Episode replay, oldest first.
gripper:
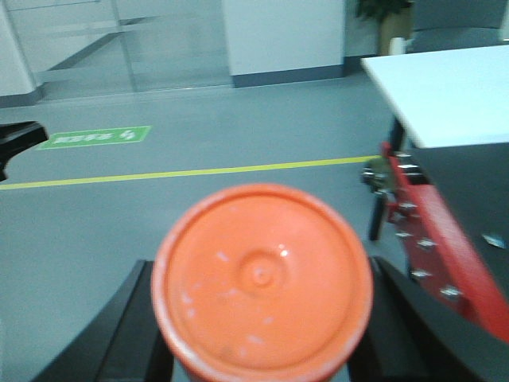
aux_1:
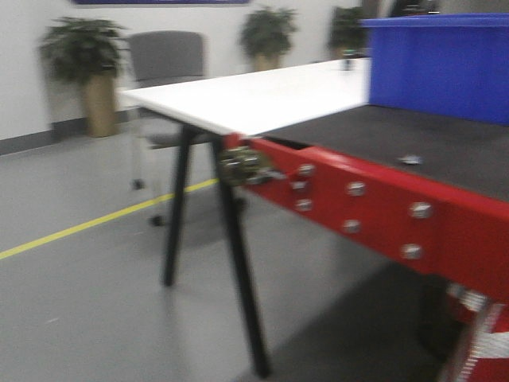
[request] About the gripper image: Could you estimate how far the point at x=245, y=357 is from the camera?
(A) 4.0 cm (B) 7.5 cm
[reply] B
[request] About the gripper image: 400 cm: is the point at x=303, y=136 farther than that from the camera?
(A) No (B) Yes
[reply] A
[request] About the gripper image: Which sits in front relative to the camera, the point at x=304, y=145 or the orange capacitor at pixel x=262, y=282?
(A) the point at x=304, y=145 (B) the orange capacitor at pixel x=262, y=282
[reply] B
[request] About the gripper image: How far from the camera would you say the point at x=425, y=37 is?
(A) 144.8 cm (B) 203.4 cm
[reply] B
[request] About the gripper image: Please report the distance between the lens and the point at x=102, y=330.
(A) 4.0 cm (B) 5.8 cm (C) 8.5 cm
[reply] C
